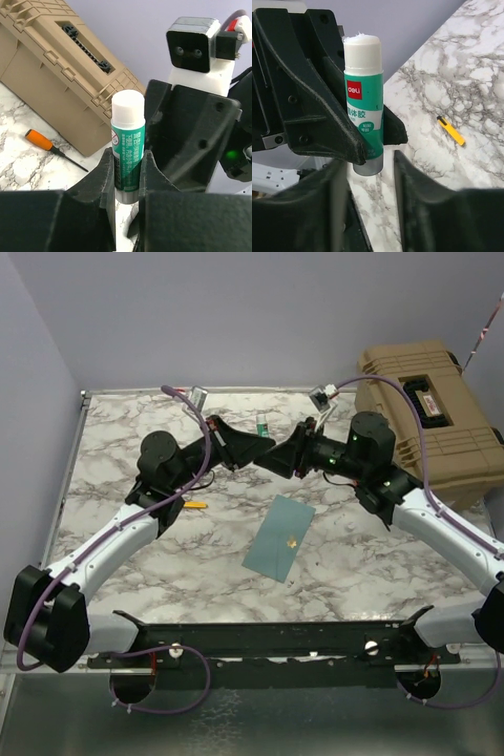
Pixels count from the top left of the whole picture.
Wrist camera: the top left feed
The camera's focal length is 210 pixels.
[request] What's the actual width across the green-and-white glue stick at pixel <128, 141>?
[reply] about 2 cm
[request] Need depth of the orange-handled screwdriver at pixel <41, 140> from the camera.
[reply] about 49 cm
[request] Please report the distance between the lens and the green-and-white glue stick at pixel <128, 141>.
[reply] about 12 cm
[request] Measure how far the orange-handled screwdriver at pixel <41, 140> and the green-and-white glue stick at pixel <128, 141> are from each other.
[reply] about 44 cm
